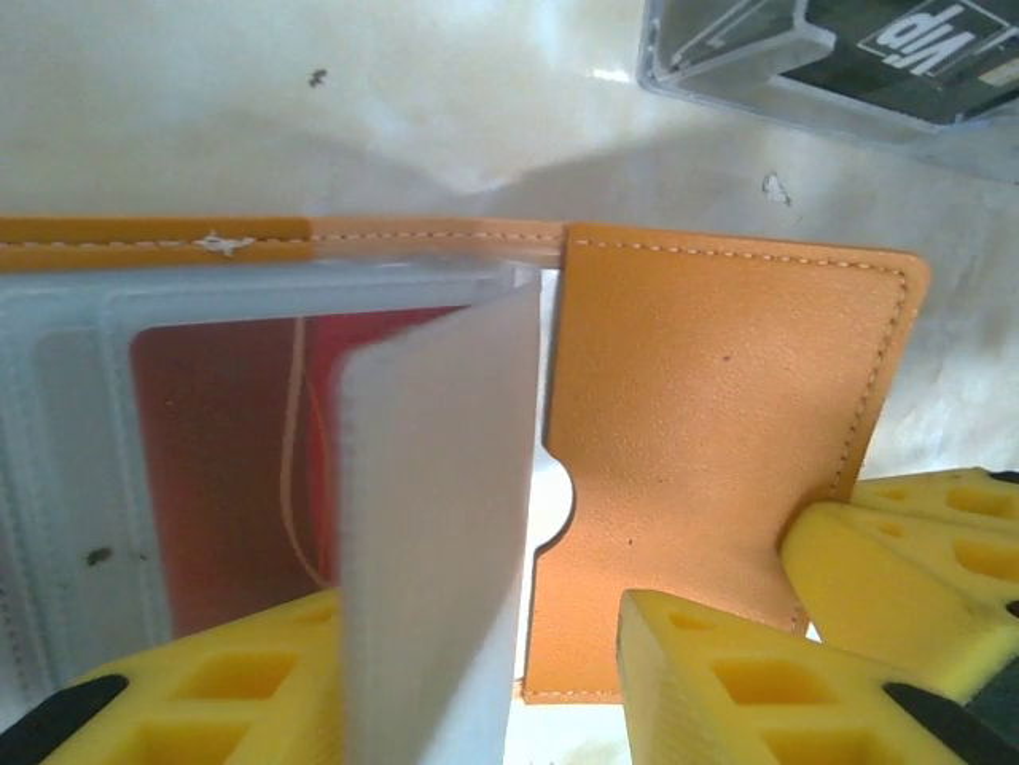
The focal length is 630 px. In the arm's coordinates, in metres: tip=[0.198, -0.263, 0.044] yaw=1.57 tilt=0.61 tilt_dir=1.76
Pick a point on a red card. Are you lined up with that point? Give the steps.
Red card: at (223, 462)
Going straight down, the gripper lands at: (410, 522)
Error right in the image ~ -0.032 m
Error up in the image ~ 0.025 m
Image right, in the arm's axes = (cos(yaw), sin(yaw)) = (cos(1.57), sin(1.57)) = (0.001, 1.000)
Image up, in the arm's axes = (-sin(yaw), cos(yaw)) = (-1.000, 0.001)
Move = error right * image right + error up * image up = -0.032 * (0.001, 1.000) + 0.025 * (-1.000, 0.001) = (-0.025, -0.032) m
Target = tip + move = (0.198, -0.263) + (-0.025, -0.032) = (0.173, -0.295) m
Length of the move = sqrt((-0.025)**2 + (-0.032)**2) = 0.041 m
Lined up (within 0.02 m)? 0.041 >= 0.02, so no
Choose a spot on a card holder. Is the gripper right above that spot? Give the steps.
Card holder: at (717, 431)
Going straight down, the gripper lands at: (410, 522)
Error right in the image ~ 0.048 m
Error up in the image ~ 0.017 m
Image right, in the arm's axes = (cos(yaw), sin(yaw)) = (cos(1.57), sin(1.57)) = (0.001, 1.000)
Image up, in the arm's axes = (-sin(yaw), cos(yaw)) = (-1.000, 0.001)
Move = error right * image right + error up * image up = 0.048 * (0.001, 1.000) + 0.017 * (-1.000, 0.001) = (-0.017, 0.048) m
Target = tip + move = (0.198, -0.263) + (-0.017, 0.048) = (0.181, -0.215) m
Length of the move = sqrt((-0.017)**2 + 0.048**2) = 0.051 m
Lined up (within 0.02 m)? 0.051 >= 0.02, so no
